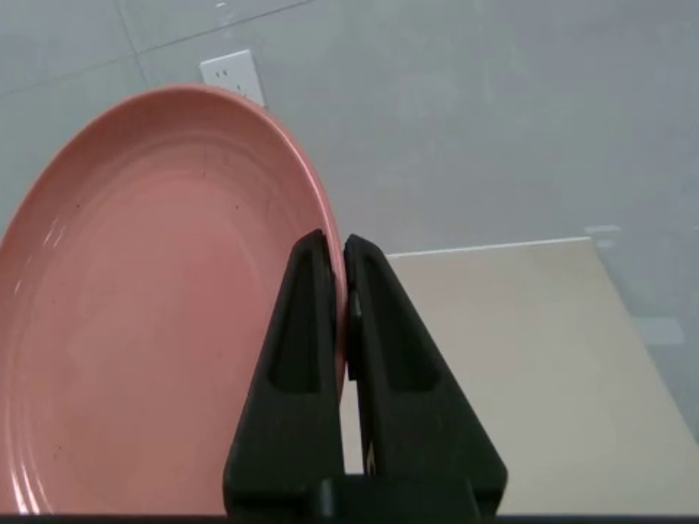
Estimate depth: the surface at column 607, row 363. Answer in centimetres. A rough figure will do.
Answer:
45cm
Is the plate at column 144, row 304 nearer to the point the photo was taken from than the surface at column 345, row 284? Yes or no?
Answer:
no
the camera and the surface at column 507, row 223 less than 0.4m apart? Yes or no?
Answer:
no
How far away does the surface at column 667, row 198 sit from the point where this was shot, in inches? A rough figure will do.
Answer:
26in
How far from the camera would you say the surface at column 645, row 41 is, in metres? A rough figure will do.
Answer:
0.54m
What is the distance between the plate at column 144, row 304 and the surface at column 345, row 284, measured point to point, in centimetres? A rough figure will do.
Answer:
9cm
